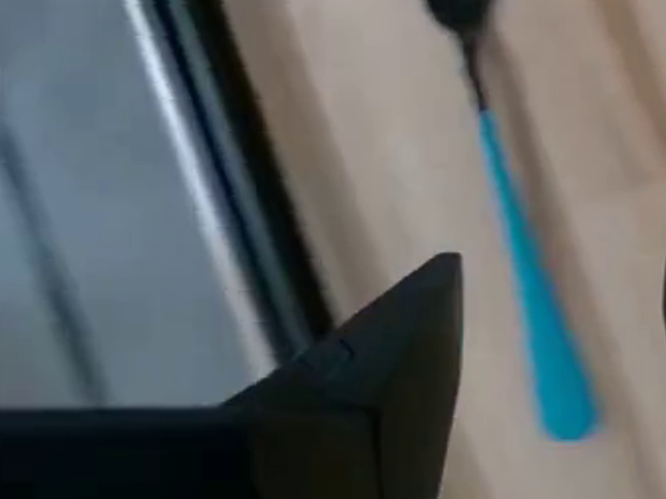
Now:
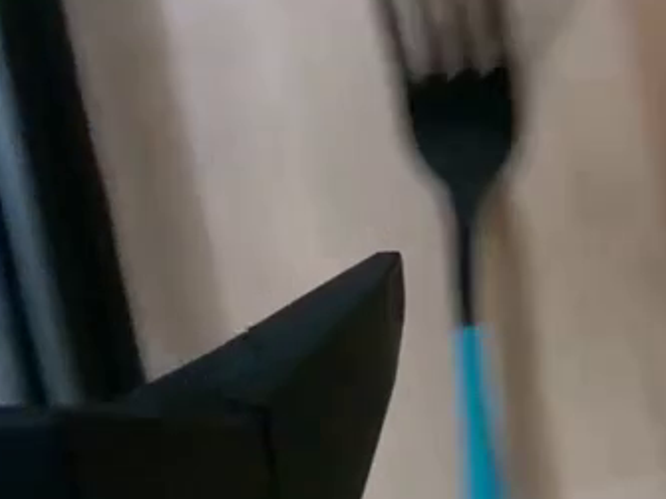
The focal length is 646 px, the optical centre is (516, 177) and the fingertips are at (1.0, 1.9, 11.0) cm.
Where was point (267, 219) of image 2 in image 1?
[353, 83]
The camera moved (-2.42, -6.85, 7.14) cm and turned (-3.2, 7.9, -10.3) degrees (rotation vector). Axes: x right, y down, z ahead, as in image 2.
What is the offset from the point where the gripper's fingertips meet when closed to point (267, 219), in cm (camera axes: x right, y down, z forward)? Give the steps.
Match in image 1: (353, 83)
Lens distortion: small
Corrected for the turn = (353, 83) rotated by (3.2, -7.9, 10.3) degrees = (277, 3)
Parallax in y = 3 - 219 = -216 px
Pixels from centre = 3 - 177 = -174 px
Depth = (focal length * move down - pixels from centre * move ahead) / parallax = (646 * (-6.85) - (-174) * 7.14) / (-216) = (-4425.1 - (-1242.36)) / (-216) = -3182.74 / (-216) = 14.7 cm
Right of the camera = (x - centre x) * depth / focal length = (267 - 516) * 14.7 / 646 = -5.7 cm
Down from the camera = (y - centre y) * depth / focal length = (219 - 177) * 14.7 / 646 = 1.0 cm
Offset = (right, down, depth) - fingertips = (-5.7, 1.0, 14.7) - (1.0, 1.9, 11.0) = (-6.7, -0.9, 3.7) cm
Between the fingers? no
